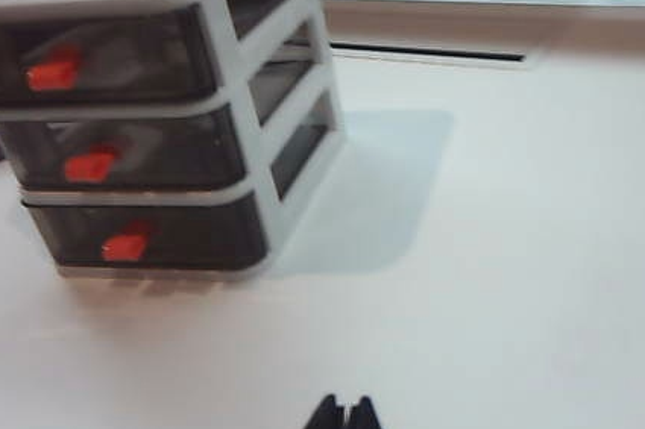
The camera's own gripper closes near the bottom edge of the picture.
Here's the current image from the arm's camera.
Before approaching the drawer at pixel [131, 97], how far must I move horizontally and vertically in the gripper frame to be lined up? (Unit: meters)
left: 0.123 meters; down: 0.059 meters

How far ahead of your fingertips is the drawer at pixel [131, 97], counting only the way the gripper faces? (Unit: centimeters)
21.6 centimeters

